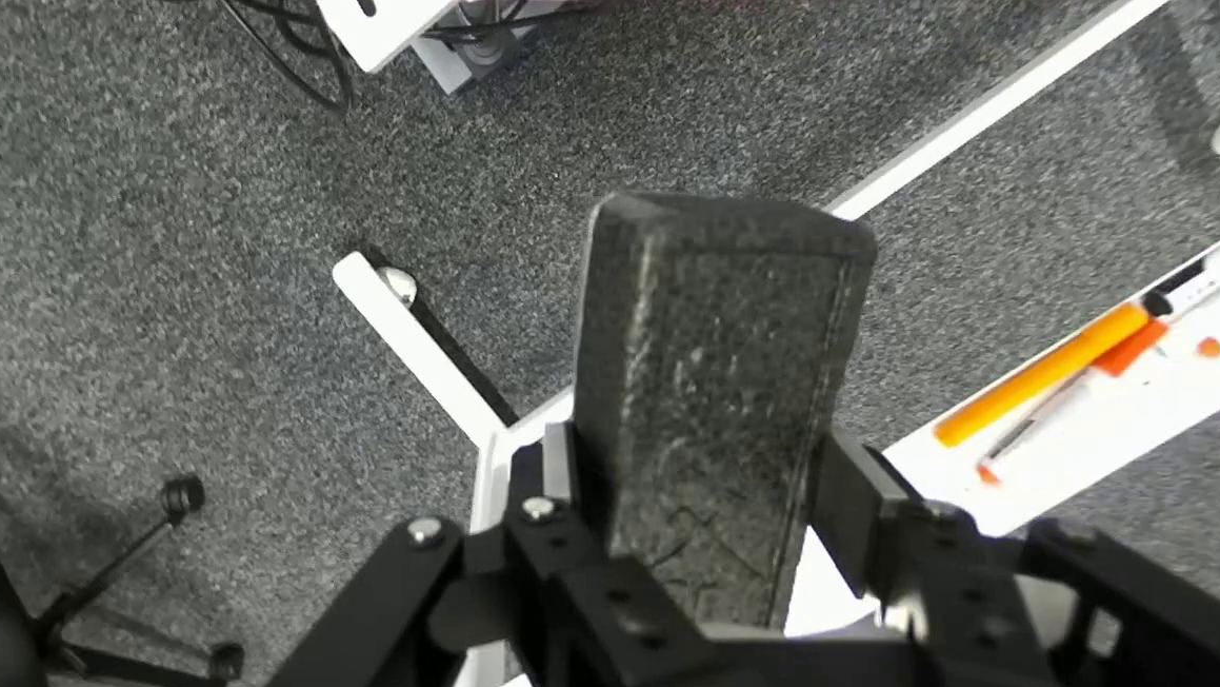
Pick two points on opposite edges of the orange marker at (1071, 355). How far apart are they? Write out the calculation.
Real size ≈ 15.1 cm
Edges: (940, 441), (1143, 309)
Size in the image = sqrt((1143 - 940)^2 + (441 - 309)^2) = 242 px
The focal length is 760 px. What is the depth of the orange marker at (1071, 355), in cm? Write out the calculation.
Distance = focal length * real size / size in the image = 760 * 15.1 / 242 = 47.4 cm
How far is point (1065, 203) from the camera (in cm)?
120.5
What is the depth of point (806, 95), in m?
1.14
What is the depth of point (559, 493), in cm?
12.9
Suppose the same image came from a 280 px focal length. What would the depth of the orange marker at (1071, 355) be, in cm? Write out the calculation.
Distance = focal length * real size / size in the image = 280 * 15.1 / 242 = 17.5 cm
